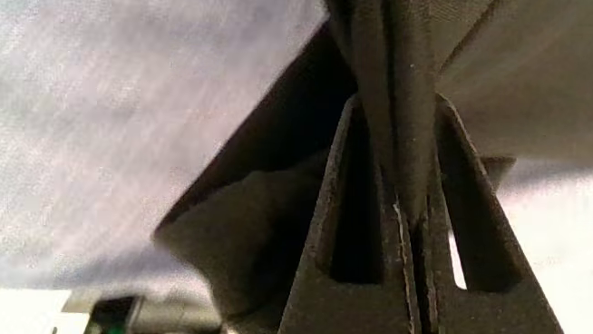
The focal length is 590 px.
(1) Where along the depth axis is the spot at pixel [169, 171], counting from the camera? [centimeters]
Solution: The camera is 20.9 cm from the spot at pixel [169, 171].
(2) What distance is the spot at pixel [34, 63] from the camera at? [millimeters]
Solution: It's about 176 mm away.
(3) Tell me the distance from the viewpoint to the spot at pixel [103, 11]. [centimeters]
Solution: Its depth is about 17.3 cm.
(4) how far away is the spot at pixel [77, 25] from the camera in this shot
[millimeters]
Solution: I'd estimate 173 mm.
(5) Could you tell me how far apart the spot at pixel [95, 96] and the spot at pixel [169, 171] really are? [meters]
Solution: Roughly 0.037 m in a straight line.
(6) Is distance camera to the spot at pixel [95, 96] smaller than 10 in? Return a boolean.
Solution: true
